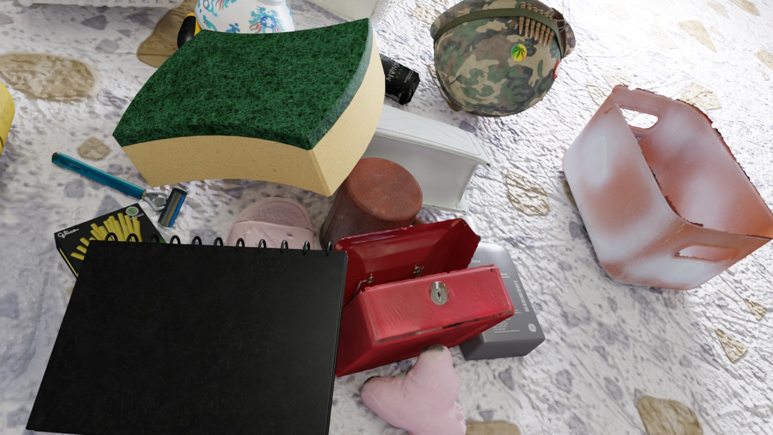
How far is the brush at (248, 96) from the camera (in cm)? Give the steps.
Edge pixels: (114, 128), (382, 110)
Real size across the line of sight: about 28.9 cm
Apparent size = sqrt((382 - 114)^2 + (128 - 110)^2) = 269 px
Focal length: about 550 px
Depth = focal length * real size / apparent size = 550 * 28.9 / 269 = 59.1 cm
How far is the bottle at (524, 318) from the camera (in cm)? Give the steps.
Edge pixels: (487, 242), (487, 359)
Real size across the line of sight: about 13.8 cm
Apparent size = 359 - 242 = 117 px
Depth = focal length * real size / apparent size = 550 * 13.8 / 117 = 64.9 cm
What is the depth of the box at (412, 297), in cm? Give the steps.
Edge pixels: (337, 350), (512, 302)
Real size across the line of sight: about 17.9 cm
Apparent size = sqrt((512 - 337)^2 + (350 - 302)^2) = 181 px
Depth = focal length * real size / apparent size = 550 * 17.9 / 181 = 54.4 cm
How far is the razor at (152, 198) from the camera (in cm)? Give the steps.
Edge pixels: (52, 153), (180, 210)
Real size across the line of sight: about 14.7 cm
Apparent size = sqrt((180 - 52)^2 + (210 - 153)^2) = 140 px
Depth = focal length * real size / apparent size = 550 * 14.7 / 140 = 57.8 cm
